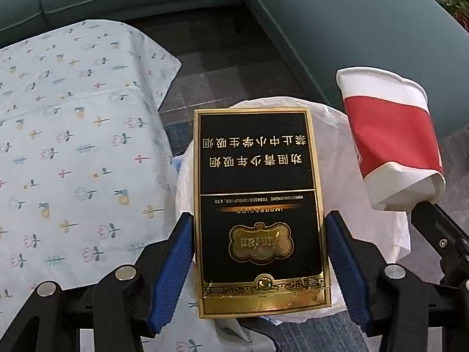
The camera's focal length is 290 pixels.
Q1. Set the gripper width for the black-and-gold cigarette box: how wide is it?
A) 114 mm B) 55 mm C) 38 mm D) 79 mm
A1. B

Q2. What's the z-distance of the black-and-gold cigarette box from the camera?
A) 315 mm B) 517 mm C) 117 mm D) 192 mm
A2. C

